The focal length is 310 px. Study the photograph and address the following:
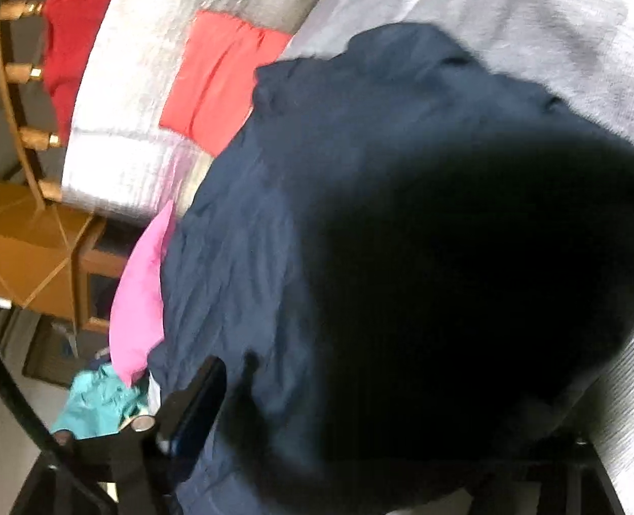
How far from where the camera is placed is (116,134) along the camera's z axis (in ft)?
2.732

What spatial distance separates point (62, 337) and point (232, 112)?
16.034 ft

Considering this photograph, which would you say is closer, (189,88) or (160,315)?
(160,315)

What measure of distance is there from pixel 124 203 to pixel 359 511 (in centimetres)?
121.5

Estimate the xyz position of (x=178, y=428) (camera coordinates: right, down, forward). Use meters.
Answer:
(-0.036, 0.044, 0.067)

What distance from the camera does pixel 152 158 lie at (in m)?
0.934

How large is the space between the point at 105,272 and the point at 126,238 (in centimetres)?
16.1

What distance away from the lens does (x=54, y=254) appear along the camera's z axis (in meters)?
0.819

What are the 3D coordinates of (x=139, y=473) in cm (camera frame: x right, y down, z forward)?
(-4.0, 4.7, 4.8)

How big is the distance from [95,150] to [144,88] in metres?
0.280

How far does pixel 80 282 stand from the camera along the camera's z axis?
91.1cm

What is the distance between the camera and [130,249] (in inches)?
40.03

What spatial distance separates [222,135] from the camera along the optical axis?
29.62 inches

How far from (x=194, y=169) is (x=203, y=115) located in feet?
0.955

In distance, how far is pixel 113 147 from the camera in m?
0.856

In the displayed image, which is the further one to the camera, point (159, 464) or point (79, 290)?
point (79, 290)

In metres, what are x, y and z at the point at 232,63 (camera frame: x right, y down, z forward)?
(-0.215, -0.504, 0.671)

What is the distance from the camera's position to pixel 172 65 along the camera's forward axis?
75.3 cm

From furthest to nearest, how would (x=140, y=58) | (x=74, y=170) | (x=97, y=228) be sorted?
(x=97, y=228) → (x=74, y=170) → (x=140, y=58)

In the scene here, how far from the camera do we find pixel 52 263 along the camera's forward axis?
836mm

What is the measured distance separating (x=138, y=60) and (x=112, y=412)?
110.9 cm

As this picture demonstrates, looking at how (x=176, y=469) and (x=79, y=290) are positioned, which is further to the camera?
(x=79, y=290)

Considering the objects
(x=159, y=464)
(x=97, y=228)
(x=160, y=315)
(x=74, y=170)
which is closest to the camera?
(x=159, y=464)
